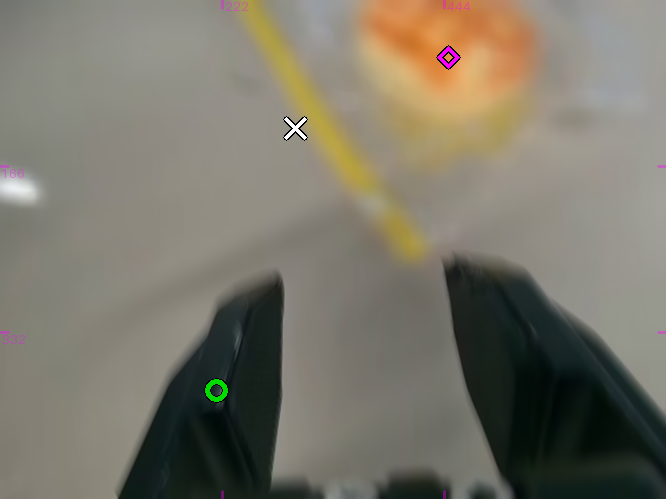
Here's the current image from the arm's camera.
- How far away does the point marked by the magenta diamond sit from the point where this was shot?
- About 8.0 inches
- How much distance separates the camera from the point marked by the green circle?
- About 2.4 inches
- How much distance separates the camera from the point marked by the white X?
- About 7.1 inches
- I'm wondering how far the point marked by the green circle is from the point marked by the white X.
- About 5.5 inches
